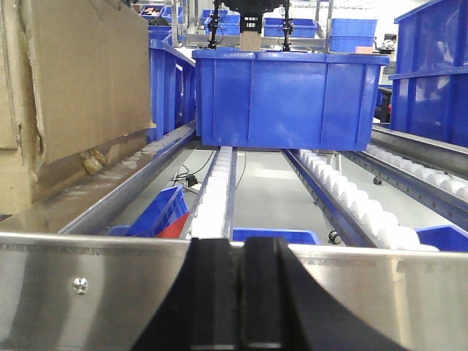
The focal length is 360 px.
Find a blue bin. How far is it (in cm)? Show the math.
Location: (289, 95)
Edge pixels: (196, 96), (375, 104)
Apparent size = sqrt((375 - 196)**2 + (104 - 96)**2) = 179 px
Real size ~ 32.8 cm
Distance from the camera = focal length * real size / apparent size = 360 * 32.8 / 179 = 66.0 cm
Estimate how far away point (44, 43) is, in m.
0.283
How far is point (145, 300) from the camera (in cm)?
20.7
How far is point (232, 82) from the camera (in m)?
0.657
